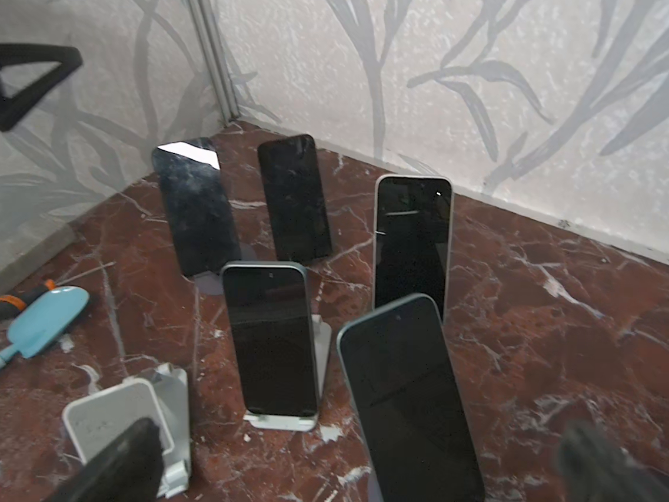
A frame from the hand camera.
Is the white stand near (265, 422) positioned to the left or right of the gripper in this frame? Hmm, left.
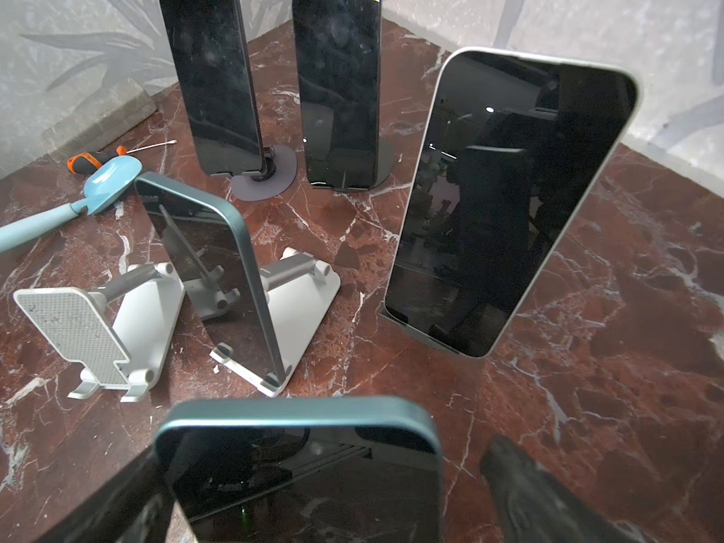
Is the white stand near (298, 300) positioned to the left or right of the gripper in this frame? Hmm, left.
